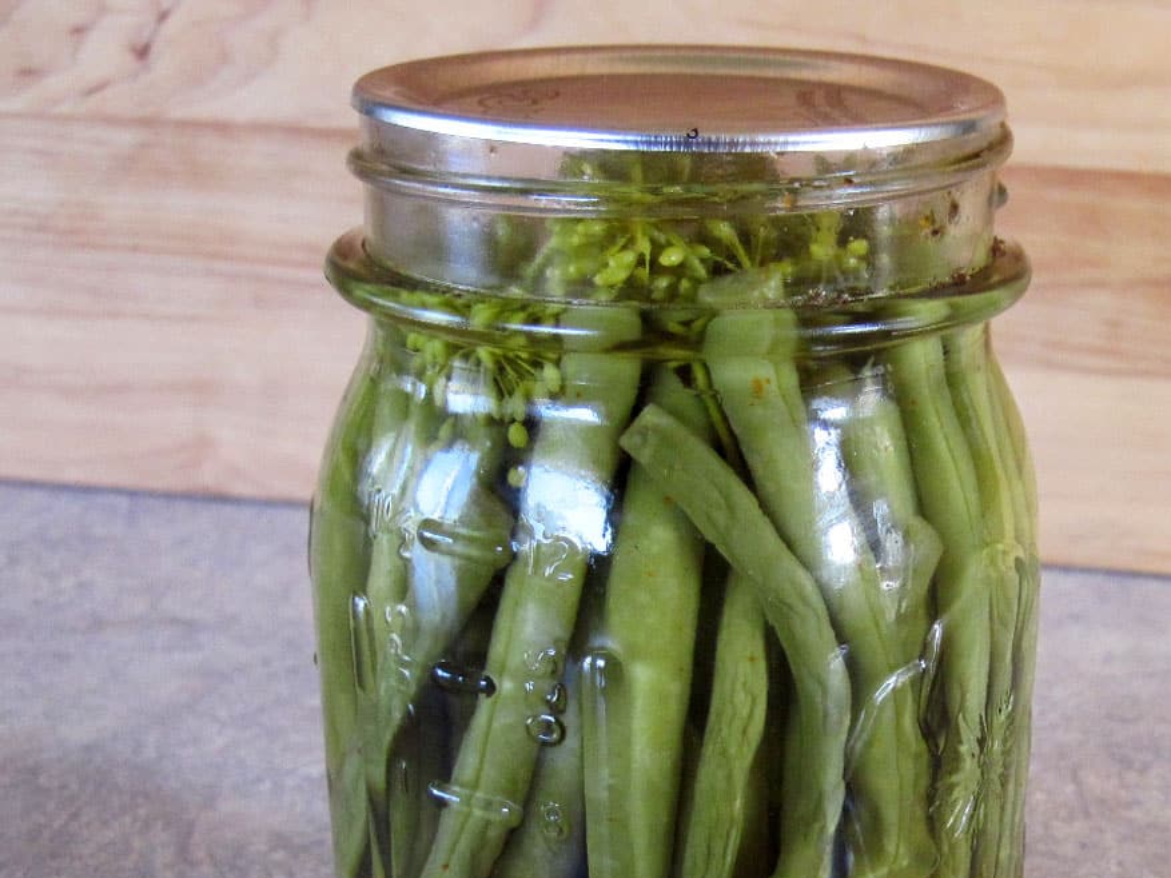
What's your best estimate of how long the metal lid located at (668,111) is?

6.8 cm

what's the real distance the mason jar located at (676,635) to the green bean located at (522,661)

1.7 cm

